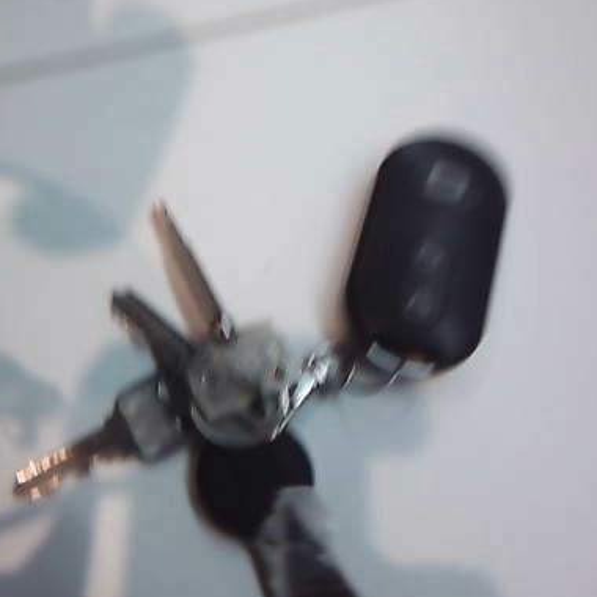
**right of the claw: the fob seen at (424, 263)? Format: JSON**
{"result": true}

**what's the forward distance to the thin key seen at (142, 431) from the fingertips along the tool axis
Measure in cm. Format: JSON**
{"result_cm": 6.4}

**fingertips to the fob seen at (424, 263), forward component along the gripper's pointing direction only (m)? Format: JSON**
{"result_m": 0.088}

